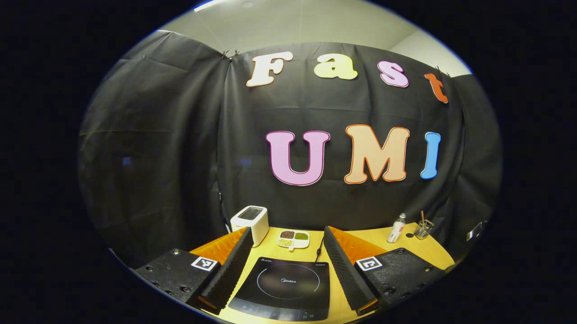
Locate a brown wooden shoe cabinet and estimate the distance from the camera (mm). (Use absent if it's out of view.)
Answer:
absent
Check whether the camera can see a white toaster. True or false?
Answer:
True
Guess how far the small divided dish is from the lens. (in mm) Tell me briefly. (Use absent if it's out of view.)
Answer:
About 632 millimetres from the camera.
